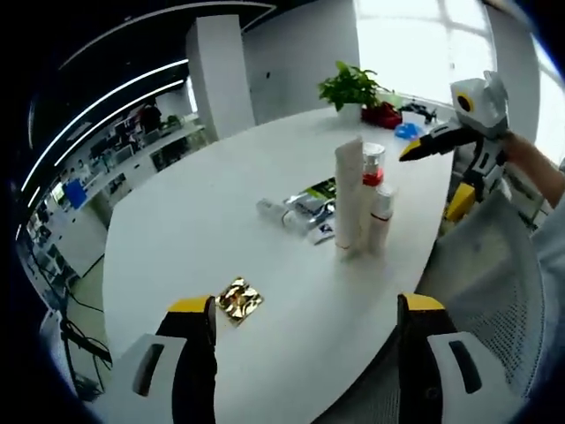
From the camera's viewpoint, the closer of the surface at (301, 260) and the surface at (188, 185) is the surface at (301, 260).
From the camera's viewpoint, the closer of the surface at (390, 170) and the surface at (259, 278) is the surface at (259, 278).
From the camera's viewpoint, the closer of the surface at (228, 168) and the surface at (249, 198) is the surface at (249, 198).
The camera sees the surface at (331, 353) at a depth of nineteen centimetres.
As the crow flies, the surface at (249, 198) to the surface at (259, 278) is twenty-four centimetres.
